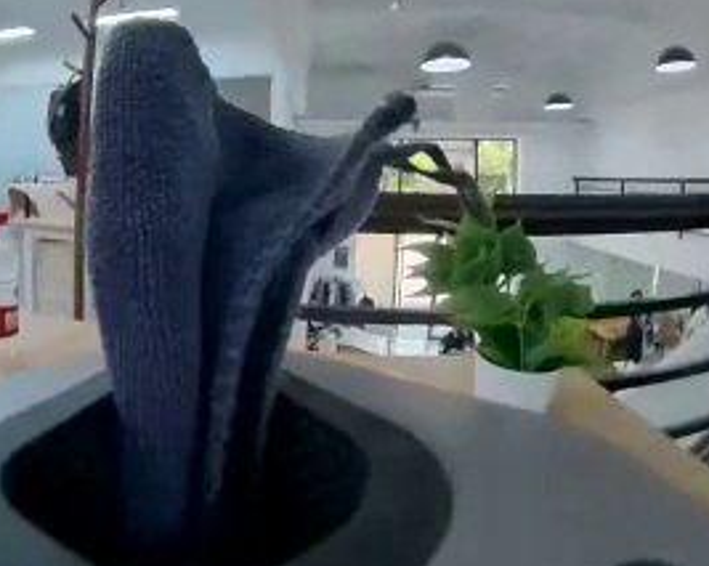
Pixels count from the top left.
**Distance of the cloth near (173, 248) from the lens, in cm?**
6.6 centimeters

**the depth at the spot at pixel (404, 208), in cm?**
77.4 centimeters

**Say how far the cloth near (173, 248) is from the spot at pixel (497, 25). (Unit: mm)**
6366 millimeters

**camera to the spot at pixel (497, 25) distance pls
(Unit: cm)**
504.3 centimeters

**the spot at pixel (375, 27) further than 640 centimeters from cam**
no

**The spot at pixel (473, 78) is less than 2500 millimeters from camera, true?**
no

